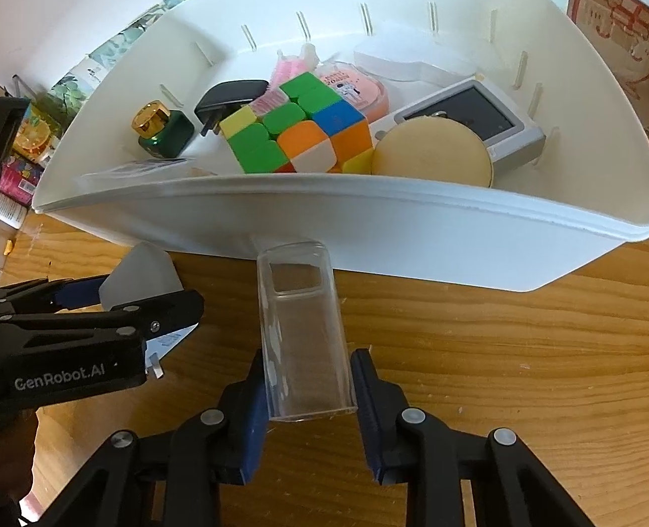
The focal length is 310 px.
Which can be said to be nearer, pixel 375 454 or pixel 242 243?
pixel 375 454

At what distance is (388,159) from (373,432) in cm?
10.2

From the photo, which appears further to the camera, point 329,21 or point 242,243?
point 329,21

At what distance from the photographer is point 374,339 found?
0.137 m

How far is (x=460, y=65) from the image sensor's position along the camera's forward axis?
0.183m

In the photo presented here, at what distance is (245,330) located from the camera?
0.155 meters

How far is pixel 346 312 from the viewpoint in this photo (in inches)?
5.72

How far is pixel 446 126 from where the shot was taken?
11.7 cm

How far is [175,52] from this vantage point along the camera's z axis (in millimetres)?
226

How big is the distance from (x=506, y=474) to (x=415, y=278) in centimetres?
9.9

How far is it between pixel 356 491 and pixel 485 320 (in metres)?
0.099

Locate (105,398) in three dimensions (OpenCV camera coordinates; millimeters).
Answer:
(-157, 96, 164)

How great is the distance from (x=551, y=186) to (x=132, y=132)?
11.80 inches

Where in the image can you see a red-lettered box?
[628,41]

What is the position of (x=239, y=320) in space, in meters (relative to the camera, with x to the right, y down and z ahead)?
(-0.045, 0.030, 0.158)

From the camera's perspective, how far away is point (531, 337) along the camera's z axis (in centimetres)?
11.7

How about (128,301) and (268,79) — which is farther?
(268,79)

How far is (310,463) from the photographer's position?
0.402ft
